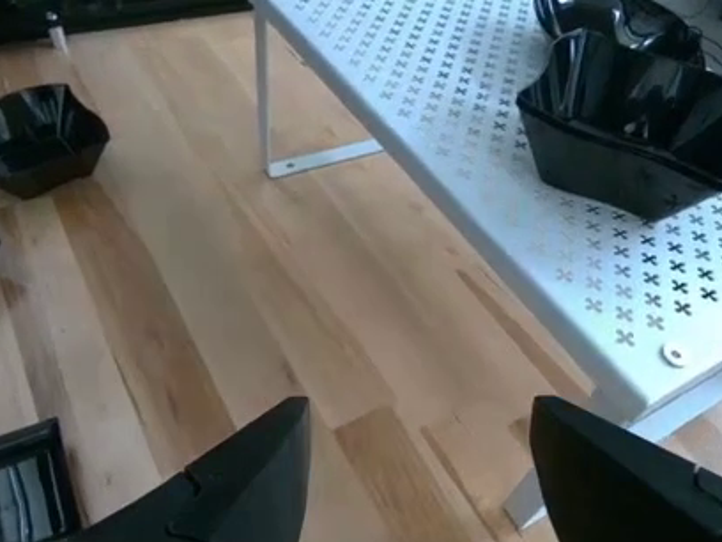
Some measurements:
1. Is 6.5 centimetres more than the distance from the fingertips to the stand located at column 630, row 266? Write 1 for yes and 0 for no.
0
